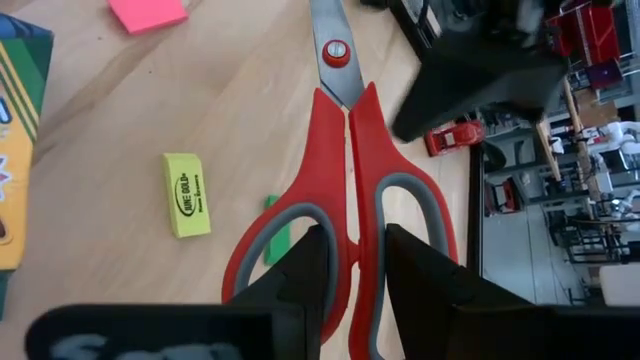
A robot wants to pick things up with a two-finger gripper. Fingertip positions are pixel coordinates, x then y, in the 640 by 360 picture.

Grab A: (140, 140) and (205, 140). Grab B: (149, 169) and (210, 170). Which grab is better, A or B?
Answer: B

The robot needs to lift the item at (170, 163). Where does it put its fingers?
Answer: [[145, 196], [217, 192]]

